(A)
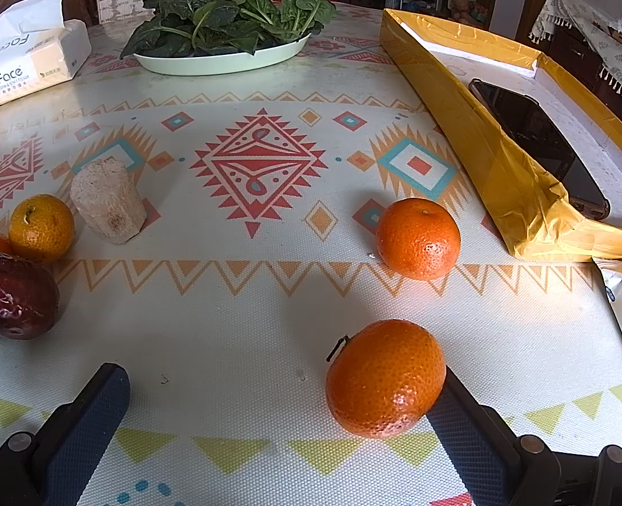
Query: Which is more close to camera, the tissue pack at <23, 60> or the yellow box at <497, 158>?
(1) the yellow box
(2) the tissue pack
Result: (1) the yellow box
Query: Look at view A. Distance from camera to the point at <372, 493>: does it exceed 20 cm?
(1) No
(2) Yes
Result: (1) No
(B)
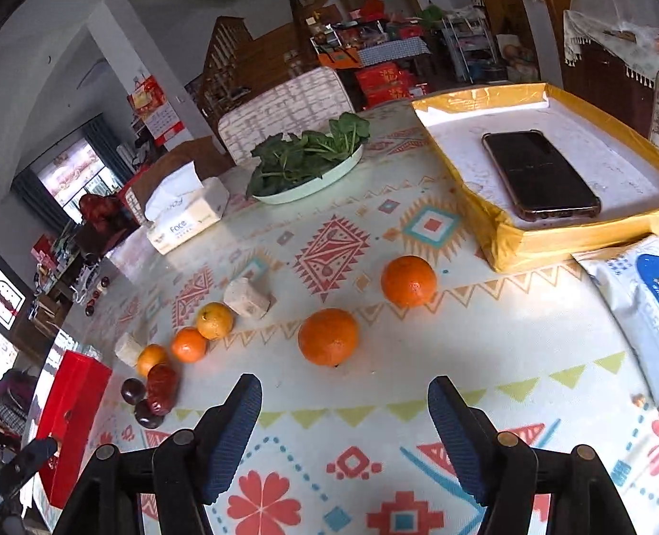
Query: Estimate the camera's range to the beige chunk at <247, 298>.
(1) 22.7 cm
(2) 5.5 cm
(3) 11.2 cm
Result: (1) 22.7 cm
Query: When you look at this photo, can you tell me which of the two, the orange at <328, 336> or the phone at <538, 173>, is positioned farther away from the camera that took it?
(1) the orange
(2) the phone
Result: (2) the phone
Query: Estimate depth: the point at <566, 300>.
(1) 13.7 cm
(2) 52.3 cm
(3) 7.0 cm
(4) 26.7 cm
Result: (1) 13.7 cm
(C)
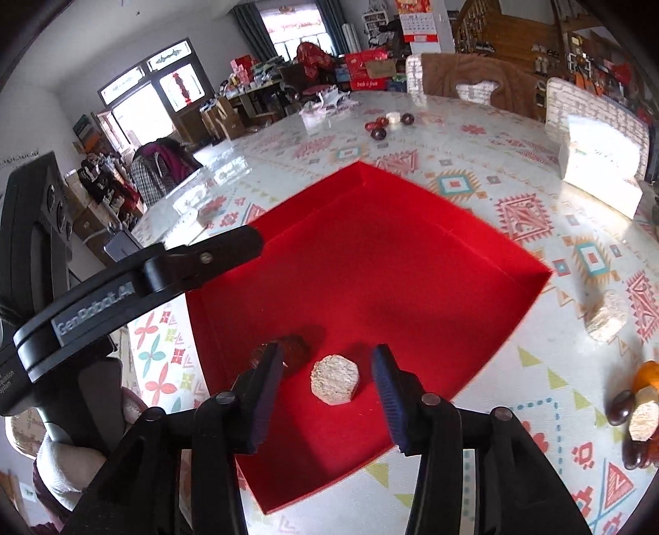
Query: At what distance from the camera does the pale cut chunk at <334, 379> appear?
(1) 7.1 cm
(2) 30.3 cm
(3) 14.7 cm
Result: (3) 14.7 cm
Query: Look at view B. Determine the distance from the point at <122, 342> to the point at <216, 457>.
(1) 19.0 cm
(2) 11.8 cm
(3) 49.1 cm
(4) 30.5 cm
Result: (4) 30.5 cm
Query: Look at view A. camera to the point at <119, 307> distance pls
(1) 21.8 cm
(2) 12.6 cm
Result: (2) 12.6 cm
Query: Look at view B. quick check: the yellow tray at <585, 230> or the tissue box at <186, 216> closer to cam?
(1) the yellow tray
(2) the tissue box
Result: (1) the yellow tray
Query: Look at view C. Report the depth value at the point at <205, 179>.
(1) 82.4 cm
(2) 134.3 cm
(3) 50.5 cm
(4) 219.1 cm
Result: (3) 50.5 cm
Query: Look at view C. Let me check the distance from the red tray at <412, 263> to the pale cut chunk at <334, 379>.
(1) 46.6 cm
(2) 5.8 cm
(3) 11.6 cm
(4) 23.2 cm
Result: (3) 11.6 cm
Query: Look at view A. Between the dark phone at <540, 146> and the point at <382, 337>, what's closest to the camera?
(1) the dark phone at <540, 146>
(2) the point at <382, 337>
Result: (2) the point at <382, 337>
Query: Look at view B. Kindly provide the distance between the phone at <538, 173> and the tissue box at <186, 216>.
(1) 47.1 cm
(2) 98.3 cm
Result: (1) 47.1 cm
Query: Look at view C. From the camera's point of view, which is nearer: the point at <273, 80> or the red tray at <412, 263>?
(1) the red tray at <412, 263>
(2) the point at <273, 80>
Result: (1) the red tray at <412, 263>
